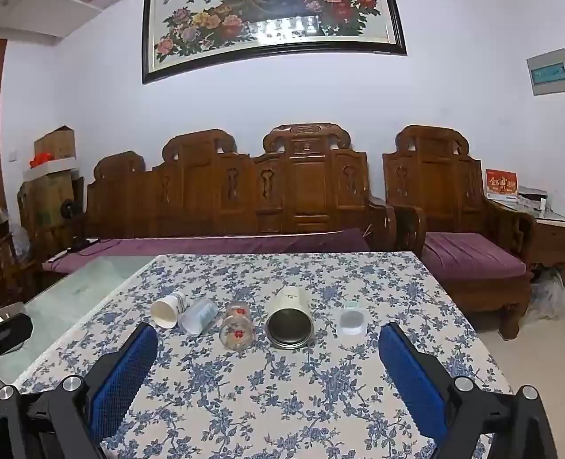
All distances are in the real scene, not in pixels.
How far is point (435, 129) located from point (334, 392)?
5.362ft

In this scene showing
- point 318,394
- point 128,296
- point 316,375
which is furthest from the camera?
point 128,296

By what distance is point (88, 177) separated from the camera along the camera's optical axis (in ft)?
6.124

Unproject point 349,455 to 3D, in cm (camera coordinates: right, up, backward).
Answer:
(9.3, -29.1, -25.8)

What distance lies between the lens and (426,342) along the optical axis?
0.462 m

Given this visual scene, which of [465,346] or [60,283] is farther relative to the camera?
[60,283]

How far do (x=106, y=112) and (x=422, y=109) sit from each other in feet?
7.531

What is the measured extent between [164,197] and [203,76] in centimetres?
87.3

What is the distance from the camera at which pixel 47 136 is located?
5.175ft

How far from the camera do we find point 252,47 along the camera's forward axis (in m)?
1.478

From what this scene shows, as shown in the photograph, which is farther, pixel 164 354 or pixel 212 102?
pixel 212 102

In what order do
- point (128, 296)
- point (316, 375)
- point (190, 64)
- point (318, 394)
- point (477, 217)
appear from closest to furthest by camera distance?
1. point (318, 394)
2. point (316, 375)
3. point (128, 296)
4. point (477, 217)
5. point (190, 64)

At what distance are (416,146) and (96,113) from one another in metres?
2.383

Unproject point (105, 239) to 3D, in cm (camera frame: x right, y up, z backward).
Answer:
(-134.6, -5.5, -177.3)

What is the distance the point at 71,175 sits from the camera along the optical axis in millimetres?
1748

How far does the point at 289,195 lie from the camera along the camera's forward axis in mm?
1614

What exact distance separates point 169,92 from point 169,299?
5.337 ft

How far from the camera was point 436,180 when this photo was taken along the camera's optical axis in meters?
1.473

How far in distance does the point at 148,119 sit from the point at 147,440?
1956 millimetres

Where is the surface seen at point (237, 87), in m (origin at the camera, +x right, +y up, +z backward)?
(-0.274, 0.918, -1.569)

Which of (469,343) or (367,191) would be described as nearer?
(469,343)

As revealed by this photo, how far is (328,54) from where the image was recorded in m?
1.442

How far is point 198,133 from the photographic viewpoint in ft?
5.432
